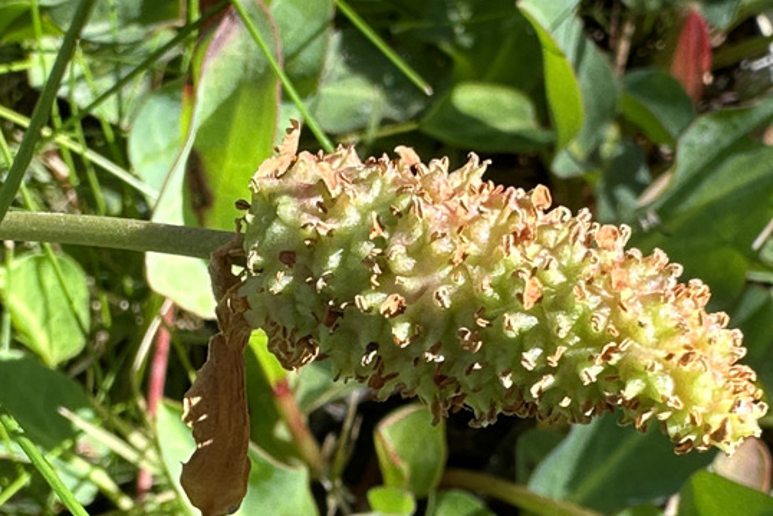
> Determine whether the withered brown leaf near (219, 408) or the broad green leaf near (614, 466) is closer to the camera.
withered brown leaf
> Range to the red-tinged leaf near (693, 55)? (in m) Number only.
0.151
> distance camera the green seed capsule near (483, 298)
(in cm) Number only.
9.0
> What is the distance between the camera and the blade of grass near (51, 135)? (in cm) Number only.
12.5
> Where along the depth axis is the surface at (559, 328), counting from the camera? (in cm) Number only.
8.9
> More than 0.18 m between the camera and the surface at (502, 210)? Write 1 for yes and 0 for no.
0
